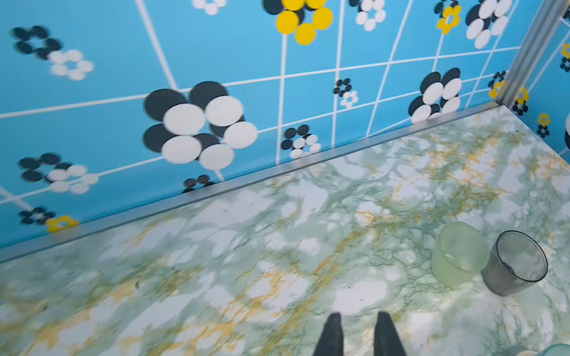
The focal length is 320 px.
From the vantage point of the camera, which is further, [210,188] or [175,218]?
[210,188]

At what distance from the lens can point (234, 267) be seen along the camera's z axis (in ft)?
1.685

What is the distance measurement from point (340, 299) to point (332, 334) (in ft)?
1.358

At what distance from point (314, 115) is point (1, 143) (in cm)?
42.6

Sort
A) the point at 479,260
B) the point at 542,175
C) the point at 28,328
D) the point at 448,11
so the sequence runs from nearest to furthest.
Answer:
the point at 479,260
the point at 28,328
the point at 448,11
the point at 542,175

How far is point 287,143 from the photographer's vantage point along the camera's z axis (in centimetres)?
63.2

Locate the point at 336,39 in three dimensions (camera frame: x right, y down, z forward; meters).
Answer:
(0.086, -0.215, 0.501)

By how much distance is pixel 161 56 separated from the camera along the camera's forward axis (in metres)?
0.445

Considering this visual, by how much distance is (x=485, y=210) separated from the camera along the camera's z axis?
53.8 cm

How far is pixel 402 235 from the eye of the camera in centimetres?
52.3

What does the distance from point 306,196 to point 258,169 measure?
12.5 cm

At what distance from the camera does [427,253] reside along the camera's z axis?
0.500m

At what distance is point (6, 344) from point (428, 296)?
21.46 inches

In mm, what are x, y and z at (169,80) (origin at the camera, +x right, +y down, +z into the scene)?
(-155, -129, 474)

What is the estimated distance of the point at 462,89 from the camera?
0.690 metres

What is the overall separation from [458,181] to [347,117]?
25.6cm

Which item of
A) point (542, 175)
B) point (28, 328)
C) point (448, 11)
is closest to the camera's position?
point (28, 328)

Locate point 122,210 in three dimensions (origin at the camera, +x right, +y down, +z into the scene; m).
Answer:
(-0.265, 0.048, 0.611)

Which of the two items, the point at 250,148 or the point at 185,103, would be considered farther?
the point at 250,148

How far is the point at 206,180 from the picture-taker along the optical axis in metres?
0.629

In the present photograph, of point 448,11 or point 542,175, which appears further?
point 542,175

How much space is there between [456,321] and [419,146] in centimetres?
33.7

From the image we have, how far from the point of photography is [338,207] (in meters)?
0.563
